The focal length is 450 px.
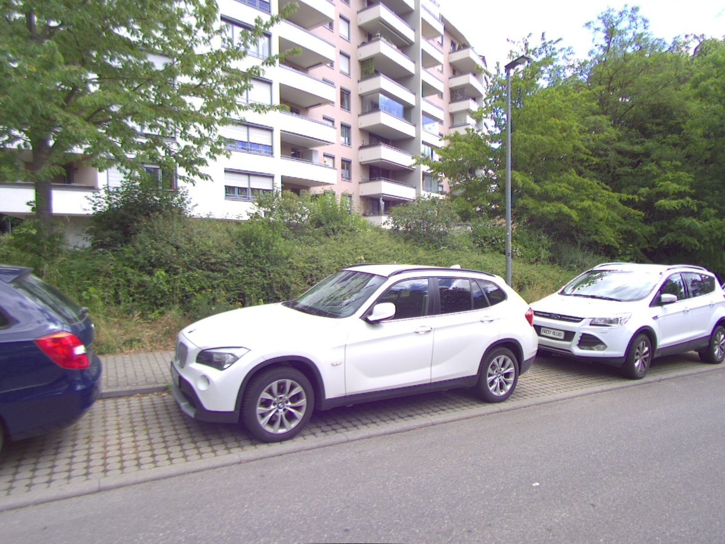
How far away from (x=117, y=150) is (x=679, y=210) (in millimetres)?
20090

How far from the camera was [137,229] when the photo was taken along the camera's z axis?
821 centimetres

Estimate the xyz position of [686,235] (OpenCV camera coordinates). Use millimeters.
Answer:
(11185, -1232, 15585)

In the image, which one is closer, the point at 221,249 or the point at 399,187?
the point at 221,249

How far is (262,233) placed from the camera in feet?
29.1

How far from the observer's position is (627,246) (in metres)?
16.8

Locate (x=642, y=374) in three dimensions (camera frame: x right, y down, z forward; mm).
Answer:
(4314, 1517, 6927)

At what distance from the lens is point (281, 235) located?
33.4 ft

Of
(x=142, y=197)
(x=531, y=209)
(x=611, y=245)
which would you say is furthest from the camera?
(x=611, y=245)

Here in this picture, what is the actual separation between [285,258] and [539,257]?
9.19 meters

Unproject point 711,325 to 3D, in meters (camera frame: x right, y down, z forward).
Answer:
(6.29, 0.92, 8.12)

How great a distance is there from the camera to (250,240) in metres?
8.69

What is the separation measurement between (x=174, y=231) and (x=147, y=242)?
54cm

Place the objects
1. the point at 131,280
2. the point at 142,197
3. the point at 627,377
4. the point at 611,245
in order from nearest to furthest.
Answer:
the point at 627,377 < the point at 131,280 < the point at 142,197 < the point at 611,245

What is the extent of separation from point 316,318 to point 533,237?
38.7 ft

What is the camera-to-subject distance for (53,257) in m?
7.72

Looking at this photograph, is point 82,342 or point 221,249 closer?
point 82,342

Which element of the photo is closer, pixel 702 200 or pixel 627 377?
pixel 627 377

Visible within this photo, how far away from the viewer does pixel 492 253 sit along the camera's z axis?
13.9 m

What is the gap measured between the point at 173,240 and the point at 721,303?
33.4ft

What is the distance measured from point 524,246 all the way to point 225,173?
17787mm

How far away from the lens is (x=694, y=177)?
1606 centimetres

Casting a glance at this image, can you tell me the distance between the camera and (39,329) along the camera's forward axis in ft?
10.7
